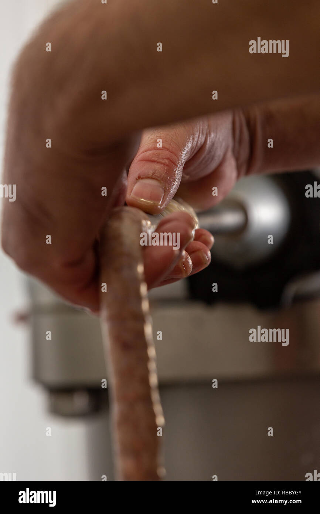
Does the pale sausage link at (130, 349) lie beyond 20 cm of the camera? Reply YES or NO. YES
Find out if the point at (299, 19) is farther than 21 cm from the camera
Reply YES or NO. YES
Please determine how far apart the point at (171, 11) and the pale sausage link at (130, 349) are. roughly 19.2 cm
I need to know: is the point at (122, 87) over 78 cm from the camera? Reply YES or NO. NO
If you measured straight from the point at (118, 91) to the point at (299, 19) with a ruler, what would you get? roughly 10.3 cm
